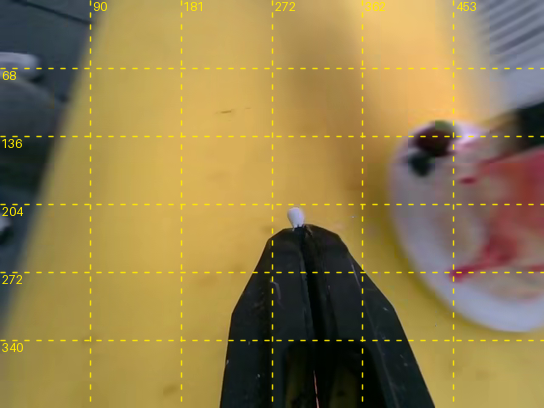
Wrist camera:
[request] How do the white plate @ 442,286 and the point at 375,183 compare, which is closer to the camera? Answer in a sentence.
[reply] The white plate @ 442,286 is closer.
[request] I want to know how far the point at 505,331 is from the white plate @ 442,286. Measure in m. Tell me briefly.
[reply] Looks like 0.059 metres.
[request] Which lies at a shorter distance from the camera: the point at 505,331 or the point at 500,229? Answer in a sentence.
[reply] That would be the point at 500,229.
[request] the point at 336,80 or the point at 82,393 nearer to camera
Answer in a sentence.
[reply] The point at 82,393 is closest.
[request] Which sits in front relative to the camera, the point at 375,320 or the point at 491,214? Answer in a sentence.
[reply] The point at 375,320 sits closer.
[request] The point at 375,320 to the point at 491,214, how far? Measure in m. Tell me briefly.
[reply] About 0.115 metres, straight-line.
